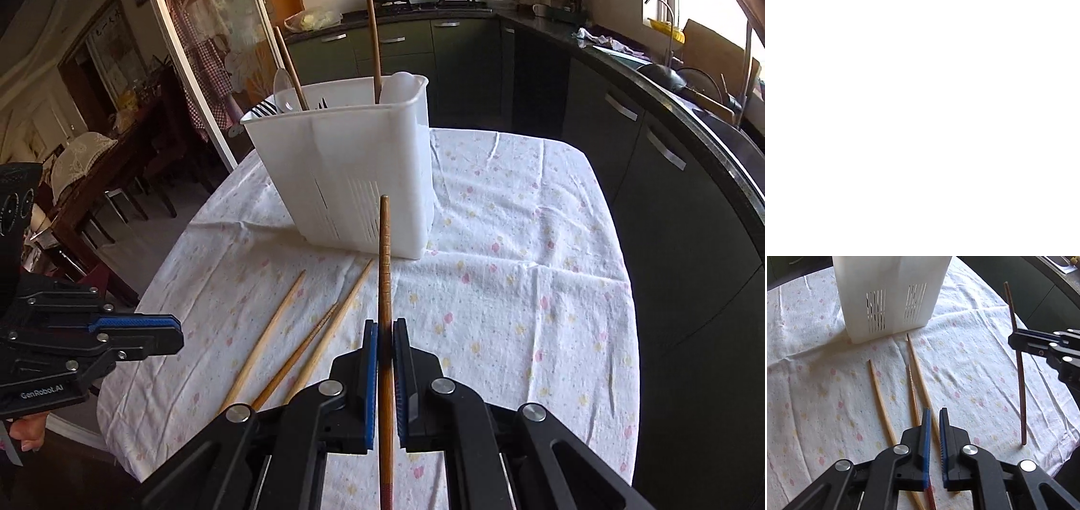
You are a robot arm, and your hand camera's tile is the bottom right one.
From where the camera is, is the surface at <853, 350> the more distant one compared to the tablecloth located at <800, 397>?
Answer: Yes
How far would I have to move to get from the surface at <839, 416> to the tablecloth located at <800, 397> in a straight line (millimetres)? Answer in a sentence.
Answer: The distance separating the surface at <839, 416> and the tablecloth located at <800, 397> is roughly 66 mm.
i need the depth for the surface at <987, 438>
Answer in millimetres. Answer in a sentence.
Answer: The range from the camera to the surface at <987, 438> is 236 mm.
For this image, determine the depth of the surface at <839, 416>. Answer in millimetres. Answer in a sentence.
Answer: Seen from the camera, the surface at <839, 416> lies at a depth of 216 mm.
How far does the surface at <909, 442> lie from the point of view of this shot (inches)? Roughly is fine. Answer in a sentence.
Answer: The surface at <909, 442> has a depth from the camera of 4 in.
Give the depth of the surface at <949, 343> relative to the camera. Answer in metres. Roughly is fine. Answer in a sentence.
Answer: The surface at <949, 343> appears at a camera distance of 0.29 m.
